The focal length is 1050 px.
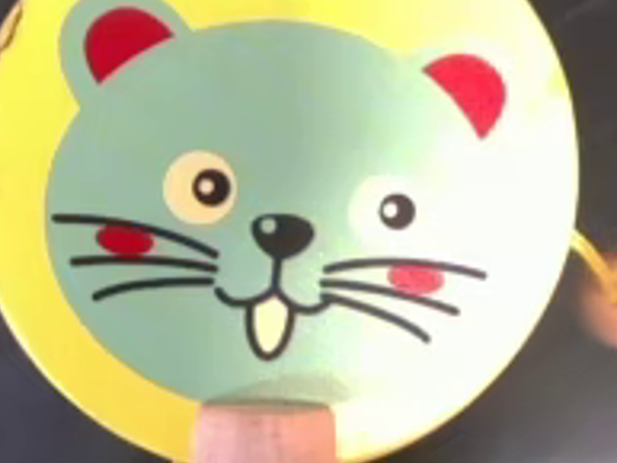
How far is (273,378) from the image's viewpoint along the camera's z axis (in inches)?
3.06

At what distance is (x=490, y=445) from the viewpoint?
0.174 meters

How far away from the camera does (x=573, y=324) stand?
175 millimetres

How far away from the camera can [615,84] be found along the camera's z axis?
7.05 inches

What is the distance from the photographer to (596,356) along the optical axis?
175mm

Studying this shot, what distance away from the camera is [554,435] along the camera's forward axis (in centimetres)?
17.4

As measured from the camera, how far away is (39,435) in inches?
6.96

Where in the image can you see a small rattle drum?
(276,205)

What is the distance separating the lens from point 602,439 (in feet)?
0.569
